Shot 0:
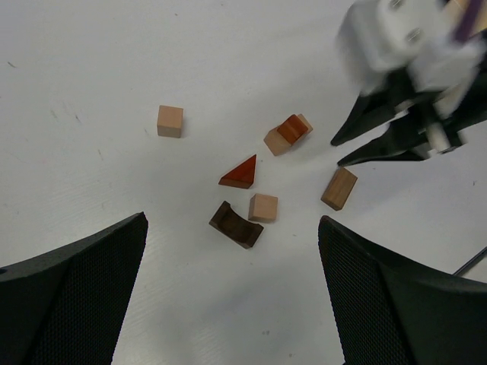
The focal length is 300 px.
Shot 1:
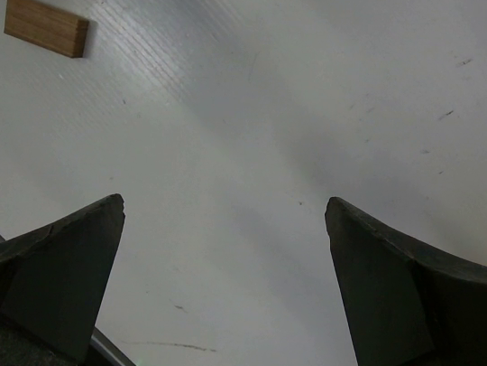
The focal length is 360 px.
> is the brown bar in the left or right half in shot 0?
right
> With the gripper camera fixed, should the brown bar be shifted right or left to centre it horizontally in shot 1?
right
